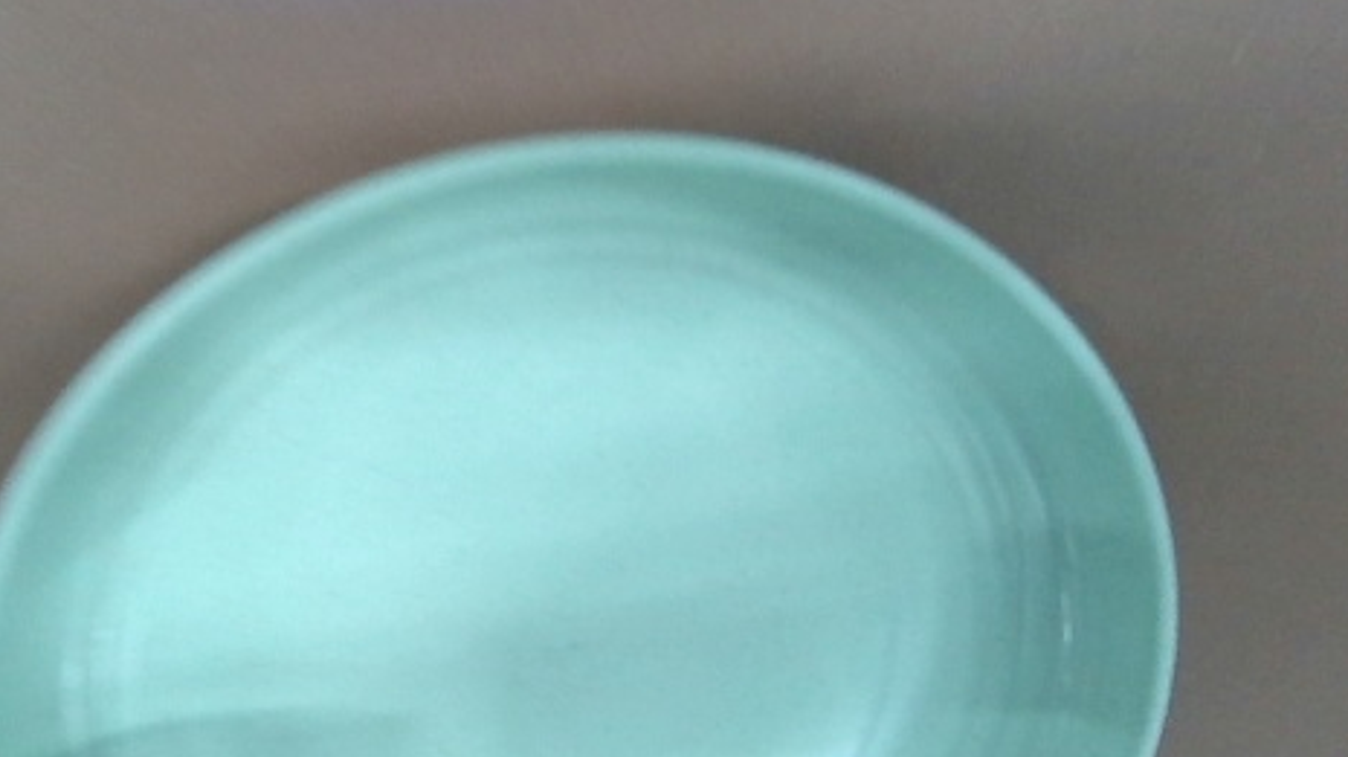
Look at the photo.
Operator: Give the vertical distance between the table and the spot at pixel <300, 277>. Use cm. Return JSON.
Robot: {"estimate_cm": 1.6}
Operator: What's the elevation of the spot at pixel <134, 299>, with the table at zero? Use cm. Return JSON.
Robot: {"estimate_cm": 0.0}
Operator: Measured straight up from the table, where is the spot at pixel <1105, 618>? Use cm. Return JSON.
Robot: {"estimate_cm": 1.8}
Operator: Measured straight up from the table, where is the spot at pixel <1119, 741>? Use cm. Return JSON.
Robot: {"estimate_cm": 2.2}
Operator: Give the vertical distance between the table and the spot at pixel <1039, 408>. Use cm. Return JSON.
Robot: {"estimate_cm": 1.6}
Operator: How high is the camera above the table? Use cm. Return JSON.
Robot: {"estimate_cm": 17.7}
